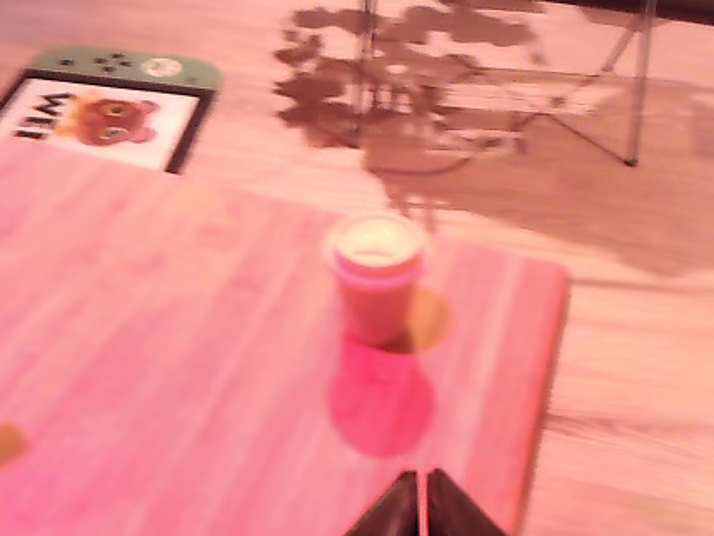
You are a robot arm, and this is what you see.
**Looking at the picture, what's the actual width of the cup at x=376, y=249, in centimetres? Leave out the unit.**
2.8

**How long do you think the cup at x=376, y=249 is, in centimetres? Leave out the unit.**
4.8

